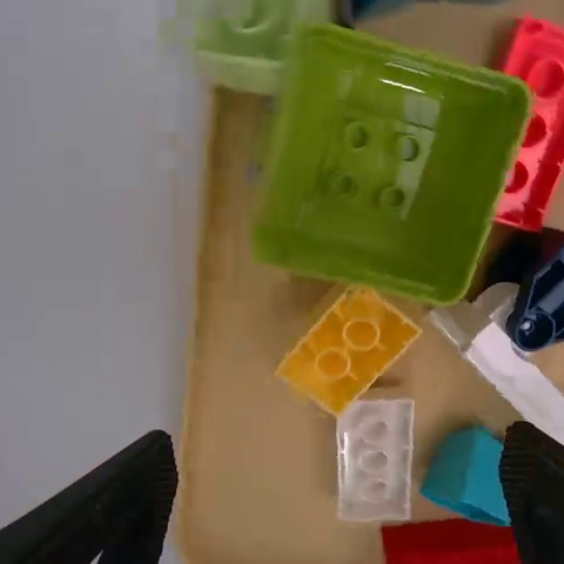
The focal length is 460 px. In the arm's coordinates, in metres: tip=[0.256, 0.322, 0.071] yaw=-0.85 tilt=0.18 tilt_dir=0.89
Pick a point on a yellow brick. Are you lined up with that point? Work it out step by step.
Yellow brick: at (351, 348)
Where the gripper would land: (344, 324)
Offset right in the picture ≈ 0.003 m
Offset up in the picture ≈ -0.009 m
Picture right, in the arm's axes = (cos(yaw), sin(yaw)) = (cos(-0.85), sin(-0.85)) = (0.660, -0.751)
Picture up, in the arm's axes = (-sin(yaw), cos(yaw)) = (0.751, 0.660)
Move = offset right · picture right + offset up · picture up = 0.003 · (0.660, -0.751) + (-0.009) · (0.751, 0.660) = (-0.005, -0.008) m
New position = tip + move = (0.256, 0.322) + (-0.005, -0.008) = (0.251, 0.314) m
Distance to move = √((-0.005)² + (-0.008)²) = 0.009 m
Lined up (within 0.02 m)? 0.009 < 0.02, so yes
